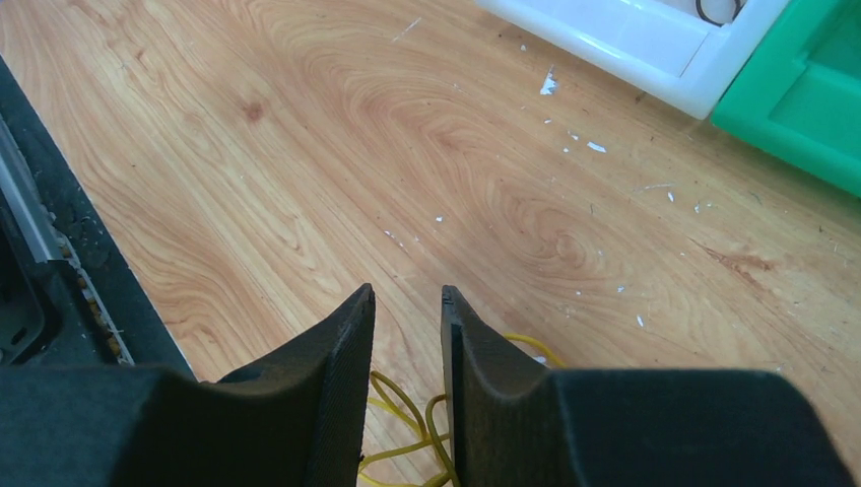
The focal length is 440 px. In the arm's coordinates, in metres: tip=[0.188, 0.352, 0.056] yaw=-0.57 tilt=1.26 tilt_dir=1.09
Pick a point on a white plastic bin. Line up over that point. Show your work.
White plastic bin: pixel (647, 40)
Spot straight below the gripper: (441, 324)
Offset right in the image ~ 0.093 m
Offset up in the image ~ 0.096 m
Image right, in the arm's axes = (cos(yaw), sin(yaw)) = (cos(-0.57), sin(-0.57)) = (0.842, -0.540)
Image up, in the arm's axes = (-sin(yaw), cos(yaw)) = (0.540, 0.842)
Move = offset right * image right + offset up * image up = 0.093 * (0.842, -0.540) + 0.096 * (0.540, 0.842) = (0.130, 0.031) m
Target = tip + move = (0.188, 0.352) + (0.130, 0.031) = (0.318, 0.383) m
Distance to move = sqrt(0.130**2 + 0.031**2) = 0.134 m
Lined up before moving (within 0.02 m)? 0.134 >= 0.02, so no
